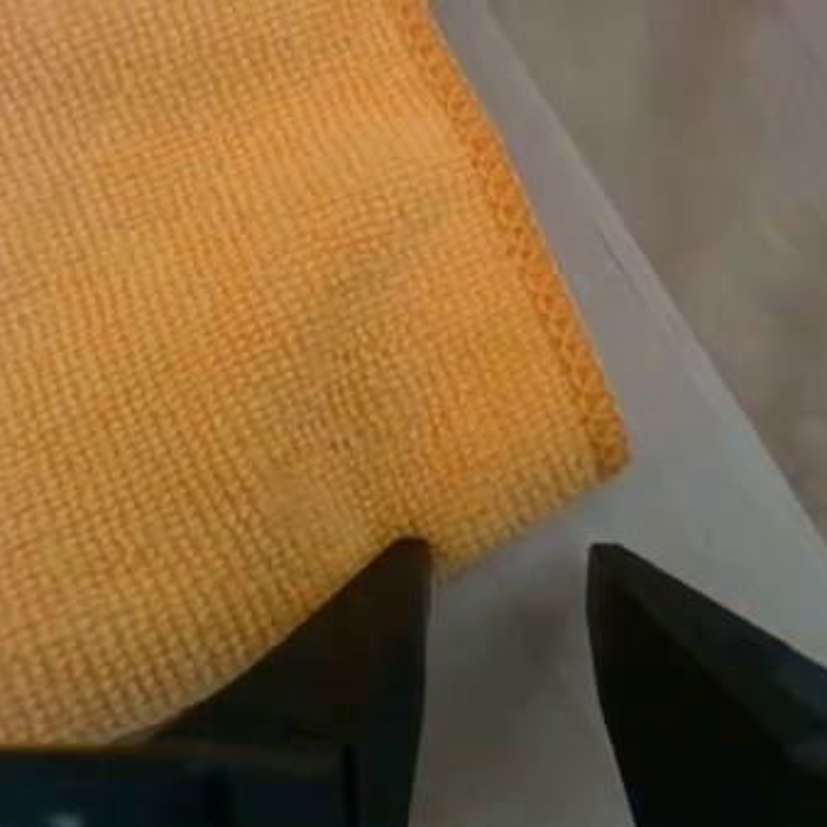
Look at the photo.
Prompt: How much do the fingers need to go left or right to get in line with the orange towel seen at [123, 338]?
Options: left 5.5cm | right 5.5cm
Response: left 5.5cm

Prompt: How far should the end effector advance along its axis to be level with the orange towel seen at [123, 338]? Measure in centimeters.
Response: 1.1cm

